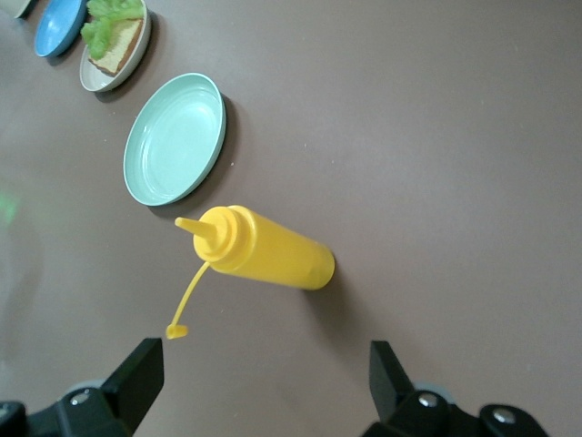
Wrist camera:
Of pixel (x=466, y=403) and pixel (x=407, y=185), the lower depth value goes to pixel (x=466, y=403).
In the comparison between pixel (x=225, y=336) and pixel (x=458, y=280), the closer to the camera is pixel (x=458, y=280).
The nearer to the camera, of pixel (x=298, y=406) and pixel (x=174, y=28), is pixel (x=298, y=406).
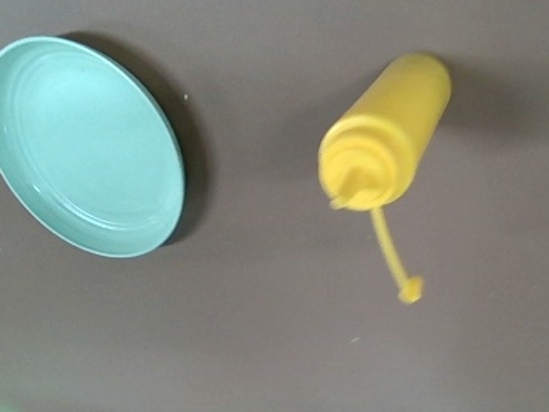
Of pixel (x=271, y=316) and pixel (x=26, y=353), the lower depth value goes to pixel (x=271, y=316).
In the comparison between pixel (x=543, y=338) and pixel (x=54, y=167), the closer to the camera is pixel (x=543, y=338).
